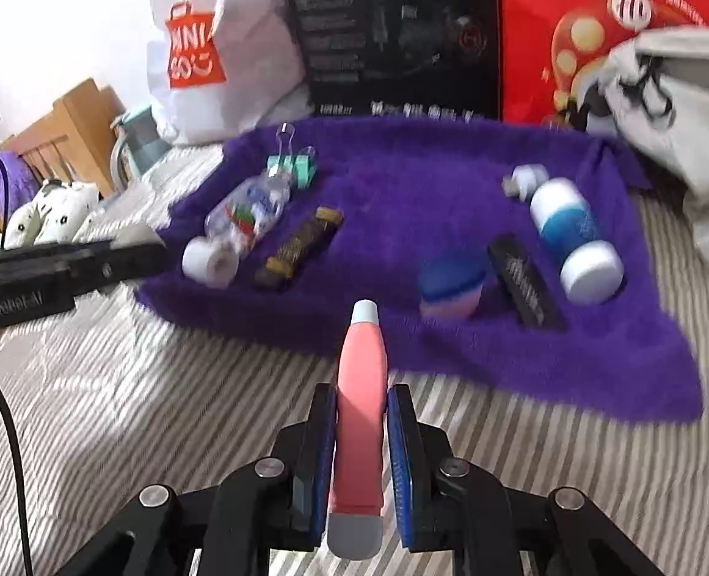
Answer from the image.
Prompt: Figure out the depth difference between the surface at (124, 486) and the closer striped bedding at (628, 495)
Response: 1.9 in

Prompt: What distance separates the surface at (152, 461) from the camera?
Response: 7.0 in

Prompt: depth from camera for the pink tube at (359, 404)
Response: 4.4 in

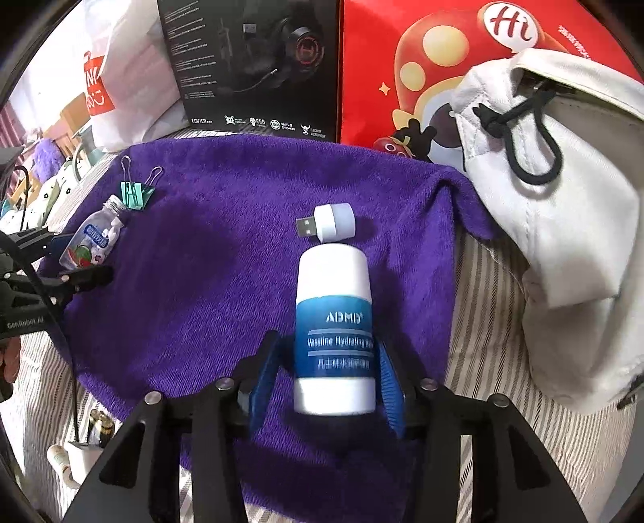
Prompt: Figure out the depth difference between the surface at (186, 179) and the closer surface at (154, 327)
Response: 2.4 in

Prompt: What distance separates the surface at (191, 241) from the camera?
Response: 6.2 in

Prompt: depth from camera for the surface at (376, 256)
Response: 5.7 in

